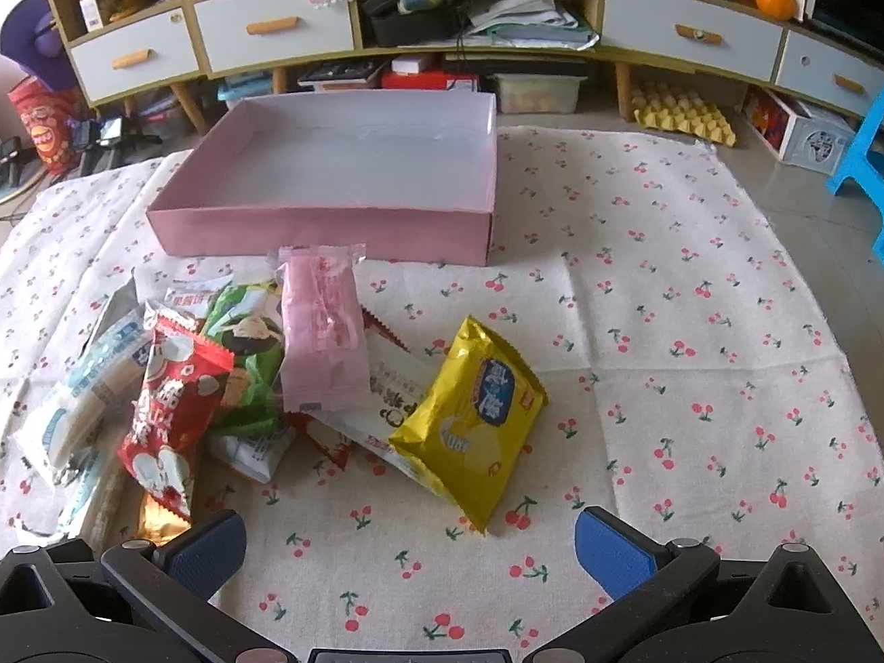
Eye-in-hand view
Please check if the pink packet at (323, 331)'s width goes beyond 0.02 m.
yep

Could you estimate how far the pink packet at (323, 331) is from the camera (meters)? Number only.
0.227

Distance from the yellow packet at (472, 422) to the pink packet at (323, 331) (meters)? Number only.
0.079

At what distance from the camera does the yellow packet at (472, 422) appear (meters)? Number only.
0.226

